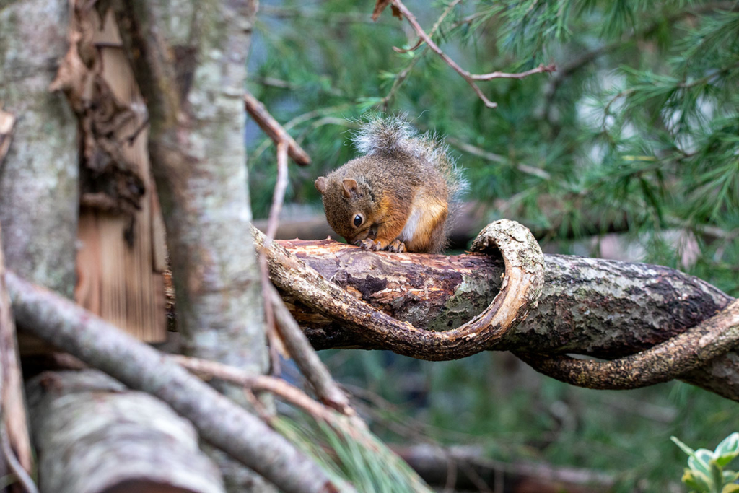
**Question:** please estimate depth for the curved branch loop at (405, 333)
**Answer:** 802mm.

